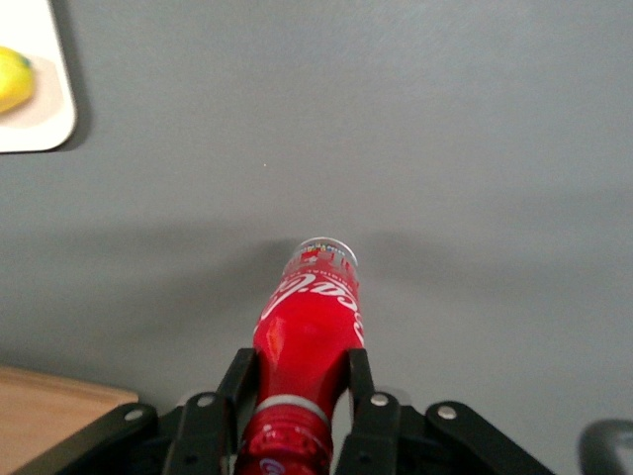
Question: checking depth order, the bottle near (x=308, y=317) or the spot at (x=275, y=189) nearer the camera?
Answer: bottle near (x=308, y=317)

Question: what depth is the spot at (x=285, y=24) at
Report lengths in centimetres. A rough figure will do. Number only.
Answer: 32

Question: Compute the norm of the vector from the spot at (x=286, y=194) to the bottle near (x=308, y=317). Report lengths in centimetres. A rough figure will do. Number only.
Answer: 23

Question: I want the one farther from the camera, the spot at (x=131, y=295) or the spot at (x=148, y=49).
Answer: spot at (x=131, y=295)

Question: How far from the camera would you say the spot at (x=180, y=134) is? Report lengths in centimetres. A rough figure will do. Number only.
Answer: 34

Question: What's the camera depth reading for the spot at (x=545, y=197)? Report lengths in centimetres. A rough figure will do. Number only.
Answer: 38

